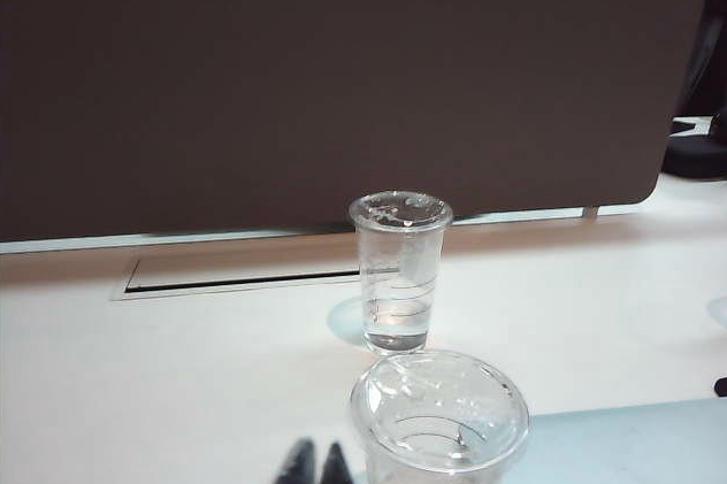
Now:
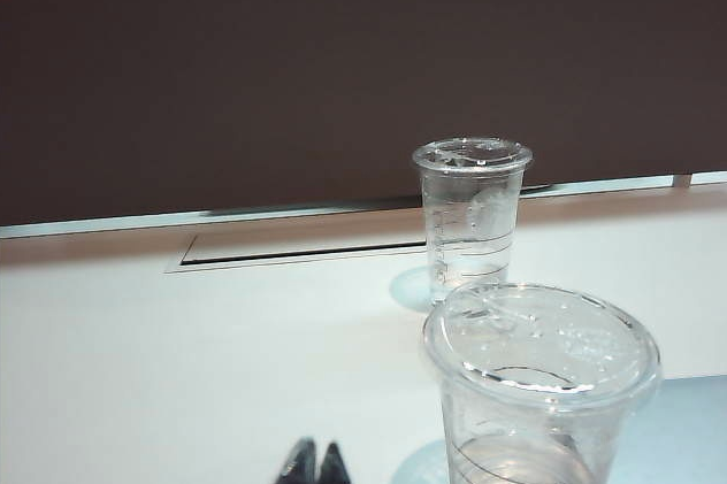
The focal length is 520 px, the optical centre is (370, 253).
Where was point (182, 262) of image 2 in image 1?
[126, 289]
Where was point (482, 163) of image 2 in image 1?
[408, 224]
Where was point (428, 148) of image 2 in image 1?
[363, 203]
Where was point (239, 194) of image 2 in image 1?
[183, 220]
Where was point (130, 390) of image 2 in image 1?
[82, 427]
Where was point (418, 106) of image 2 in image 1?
[356, 143]
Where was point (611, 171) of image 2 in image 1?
[529, 204]
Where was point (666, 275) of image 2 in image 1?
[567, 308]
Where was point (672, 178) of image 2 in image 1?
[582, 210]
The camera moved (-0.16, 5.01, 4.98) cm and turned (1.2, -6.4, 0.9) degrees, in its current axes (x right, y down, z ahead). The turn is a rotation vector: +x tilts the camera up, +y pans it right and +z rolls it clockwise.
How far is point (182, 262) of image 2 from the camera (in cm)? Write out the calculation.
Same point in image 1: (126, 289)
Lens distortion: small
With the camera's turn undone = (126, 289) rotated by (-1.2, 6.4, -0.9) degrees = (194, 301)
Disparity in y = 301 - 262 = 39 px
Pixels from centre = 301 - 253 = 48 px
Depth = (focal length × move down - pixels from centre × move ahead) / disparity = (520 × 5.01 - 48 × 4.98) / 39 = (2605.2 - 239.04) / 39 = 2366.16 / 39 = 60.7 cm
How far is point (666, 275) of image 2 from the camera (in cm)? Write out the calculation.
Same point in image 1: (567, 308)
Lens distortion: small
With the camera's turn undone = (567, 308) rotated by (-1.2, 6.4, -0.9) degrees = (638, 318)
Disparity in y = 318 - 275 = 43 px
Pixels from centre = 318 - 253 = 65 px
Depth = (focal length × move down - pixels from centre × move ahead) / disparity = (520 × 5.01 - 65 × 4.98) / 43 = (2605.2 - 323.7) / 43 = 2281.5 / 43 = 53.1 cm
